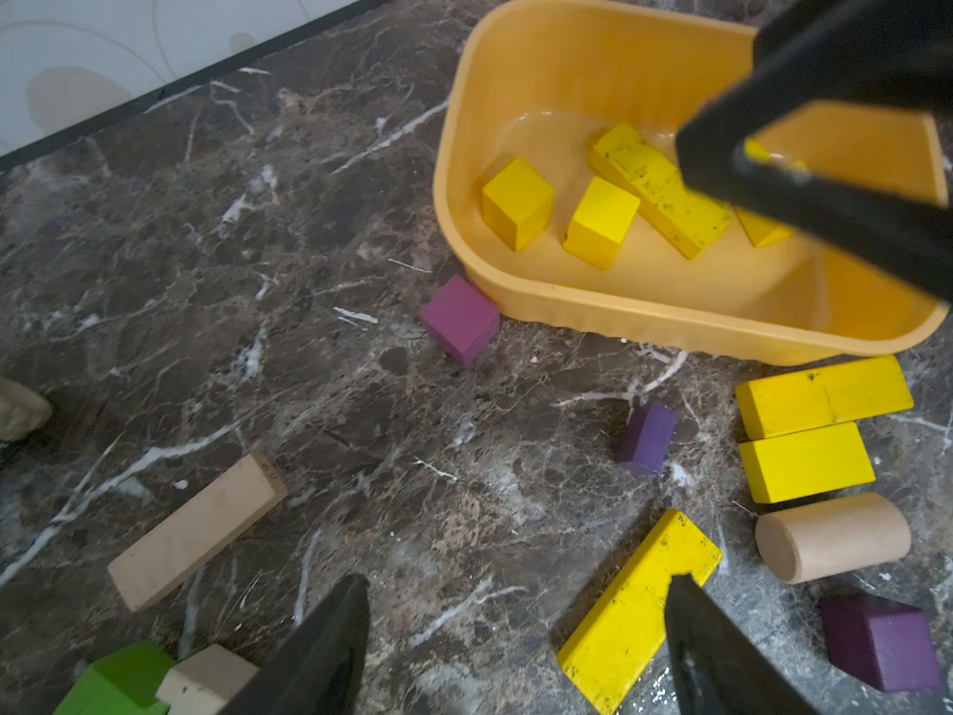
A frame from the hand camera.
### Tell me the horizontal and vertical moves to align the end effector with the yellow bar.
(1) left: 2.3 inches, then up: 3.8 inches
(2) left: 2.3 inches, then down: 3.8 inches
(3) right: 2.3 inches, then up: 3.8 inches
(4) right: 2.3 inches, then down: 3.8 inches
4

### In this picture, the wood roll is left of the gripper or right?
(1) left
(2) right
2

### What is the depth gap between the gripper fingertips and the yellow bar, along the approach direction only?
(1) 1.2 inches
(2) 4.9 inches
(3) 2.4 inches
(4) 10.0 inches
3

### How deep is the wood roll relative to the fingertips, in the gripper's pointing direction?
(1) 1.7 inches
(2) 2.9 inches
2

